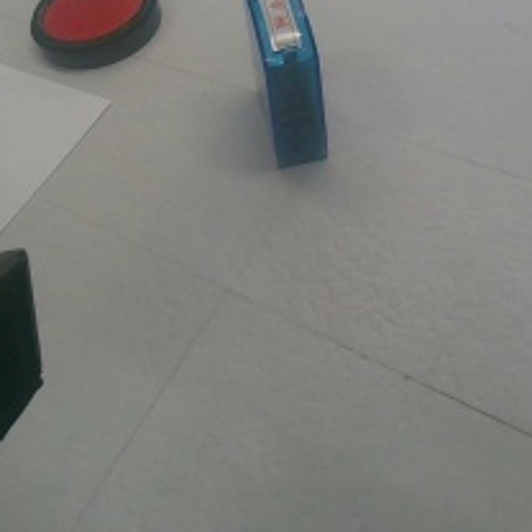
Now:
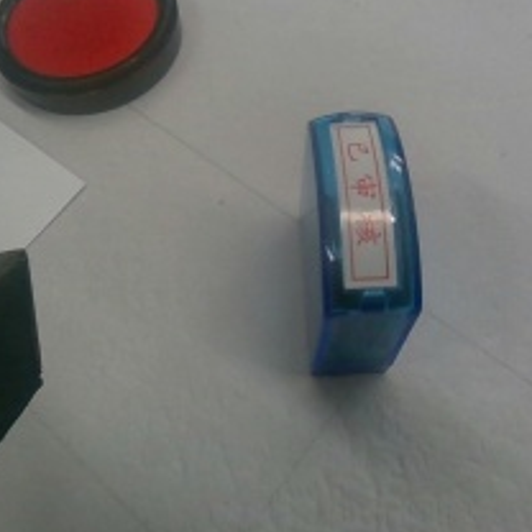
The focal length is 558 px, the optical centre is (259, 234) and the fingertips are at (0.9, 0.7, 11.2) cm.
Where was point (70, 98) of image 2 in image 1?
[92, 52]
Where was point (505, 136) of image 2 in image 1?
[385, 23]
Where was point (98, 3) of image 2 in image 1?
out of view
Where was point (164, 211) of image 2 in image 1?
[167, 106]
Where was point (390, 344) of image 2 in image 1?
[313, 101]
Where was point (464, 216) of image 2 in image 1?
[364, 69]
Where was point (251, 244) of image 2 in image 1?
[228, 111]
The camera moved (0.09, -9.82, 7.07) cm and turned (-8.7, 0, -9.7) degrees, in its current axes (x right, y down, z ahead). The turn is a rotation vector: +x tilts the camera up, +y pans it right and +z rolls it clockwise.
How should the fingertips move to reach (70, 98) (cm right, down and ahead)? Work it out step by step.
Match in image 1: (92, 52)
Lens distortion: small
Without the rotation = (92, 52) rotated by (8.7, 0, 9.7) degrees = (123, -75)
Disparity in y = -75 - 98 = -173 px
Pixels from centre = -75 - 234 = -309 px
Depth = (focal length * move down - pixels from centre * move ahead) / disparity = (558 * (-9.82) - (-309) * 7.07) / (-173) = (-5479.56 - (-2184.63)) / (-173) = -3294.93 / (-173) = 19.0 cm
Right of the camera = (x - centre x) * depth / focal length = (70 - 259) * 19.0 / 558 = -6.4 cm
Down from the camera = (y - centre y) * depth / focal length = (98 - 234) * 19.0 / 558 = -4.6 cm
Offset = (right, down, depth) - fingertips = (-6.4, -4.6, 19.0) - (0.9, 0.7, 11.2) = (-7.3, -5.3, 7.8) cm
Between the fingers? no
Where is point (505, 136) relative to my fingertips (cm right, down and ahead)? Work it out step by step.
Match in image 1: (385, 23)
Lens distortion: small
Without the rotation = (385, 23) rotated by (8.7, 0, 9.7) degrees = (437, -53)
Disparity in y = -53 - 136 = -189 px
Pixels from centre = -53 - 234 = -287 px
Depth = (focal length * move down - pixels from centre * move ahead) / disparity = (558 * (-9.82) - (-287) * 7.07) / (-189) = (-5479.56 - (-2029.09)) / (-189) = -3450.47 / (-189) = 18.3 cm
Right of the camera = (x - centre x) * depth / focal length = (505 - 259) * 18.3 / 558 = 8.1 cm
Down from the camera = (y - centre y) * depth / focal length = (136 - 234) * 18.3 / 558 = -3.2 cm
Offset = (right, down, depth) - fingertips = (8.1, -3.2, 18.3) - (0.9, 0.7, 11.2) = (7.2, -3.9, 7.1) cm
Between the fingers? no
